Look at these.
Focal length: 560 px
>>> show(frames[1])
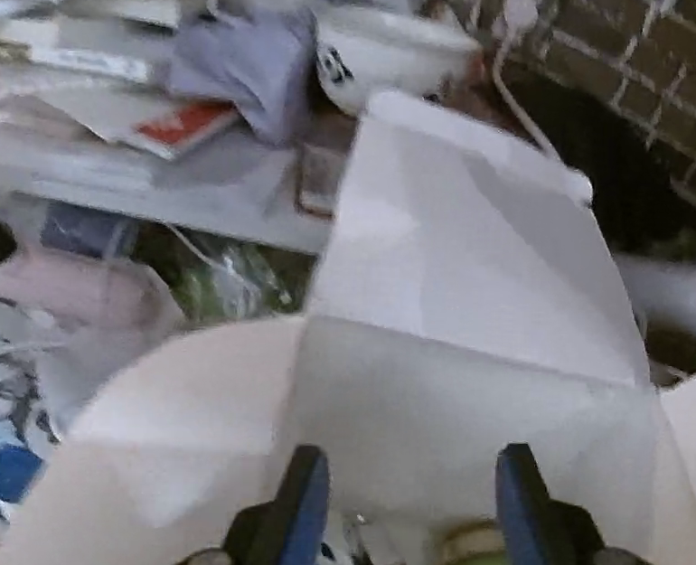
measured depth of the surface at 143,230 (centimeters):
37.9
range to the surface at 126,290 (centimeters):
33.7
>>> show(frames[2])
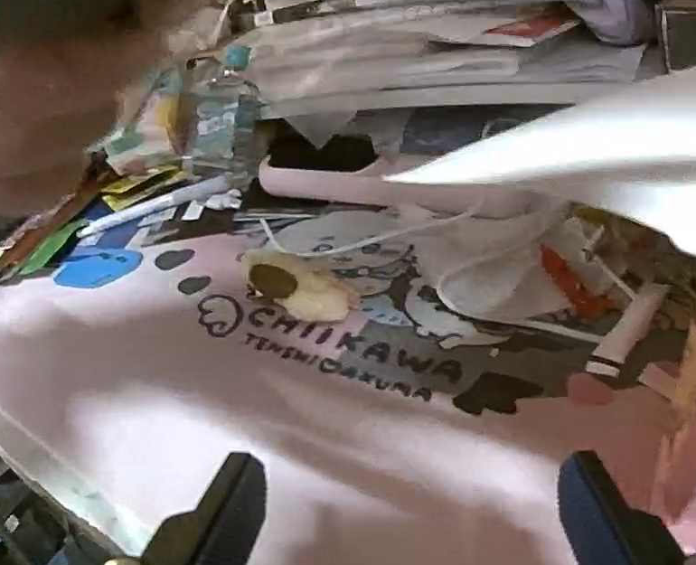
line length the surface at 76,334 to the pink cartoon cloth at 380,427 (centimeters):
20.5
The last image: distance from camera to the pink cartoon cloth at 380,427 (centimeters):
22.4
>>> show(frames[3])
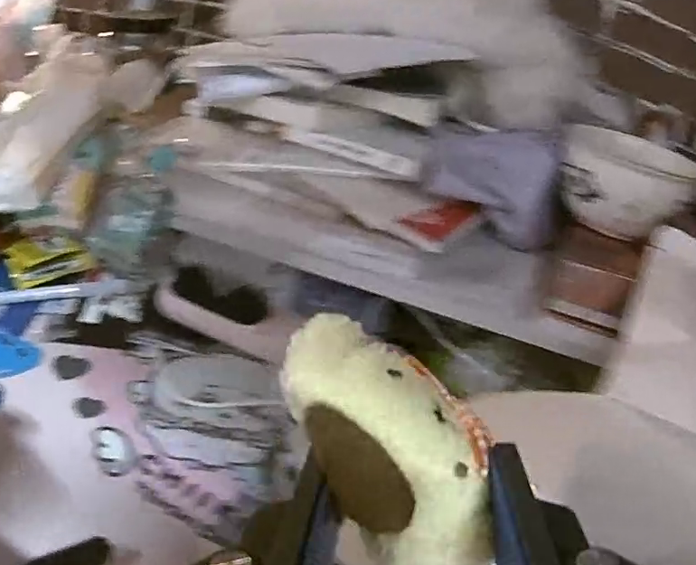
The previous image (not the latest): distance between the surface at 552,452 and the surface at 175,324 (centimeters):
21.2
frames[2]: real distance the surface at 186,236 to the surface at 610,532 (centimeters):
35.3
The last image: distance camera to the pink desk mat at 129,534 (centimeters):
26.9
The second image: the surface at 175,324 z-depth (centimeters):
30.5
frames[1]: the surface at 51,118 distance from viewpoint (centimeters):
34.3
